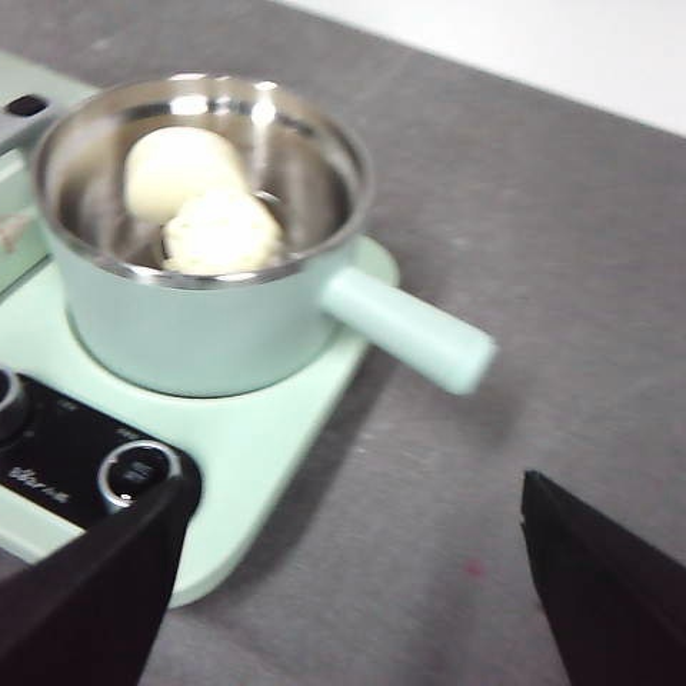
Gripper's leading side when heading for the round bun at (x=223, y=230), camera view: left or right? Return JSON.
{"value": "left"}
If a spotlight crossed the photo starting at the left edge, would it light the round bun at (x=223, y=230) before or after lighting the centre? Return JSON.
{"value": "before"}
